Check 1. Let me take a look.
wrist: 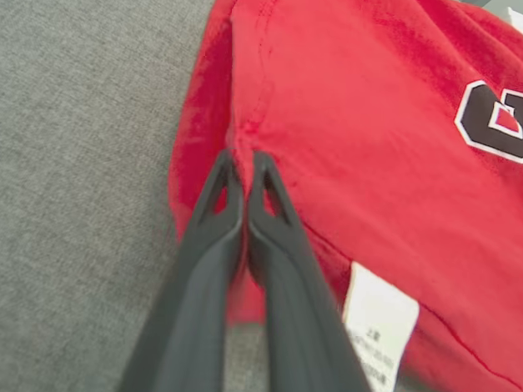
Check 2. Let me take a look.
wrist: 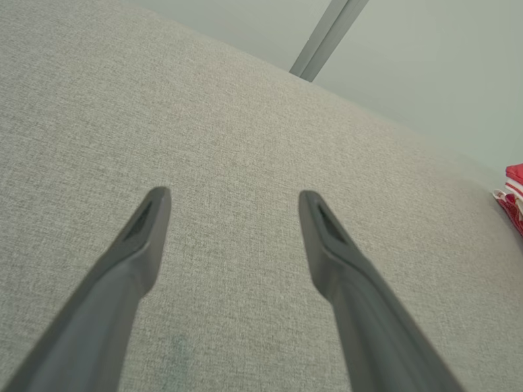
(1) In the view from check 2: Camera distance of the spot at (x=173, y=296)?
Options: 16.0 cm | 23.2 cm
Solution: 16.0 cm
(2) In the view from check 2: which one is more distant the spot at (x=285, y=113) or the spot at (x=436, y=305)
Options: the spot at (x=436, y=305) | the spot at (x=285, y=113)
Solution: the spot at (x=285, y=113)
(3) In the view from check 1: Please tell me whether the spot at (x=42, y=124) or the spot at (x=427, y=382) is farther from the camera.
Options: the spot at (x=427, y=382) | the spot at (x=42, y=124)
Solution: the spot at (x=427, y=382)
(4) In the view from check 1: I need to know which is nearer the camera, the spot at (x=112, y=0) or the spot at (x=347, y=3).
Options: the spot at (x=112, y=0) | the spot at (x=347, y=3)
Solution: the spot at (x=112, y=0)
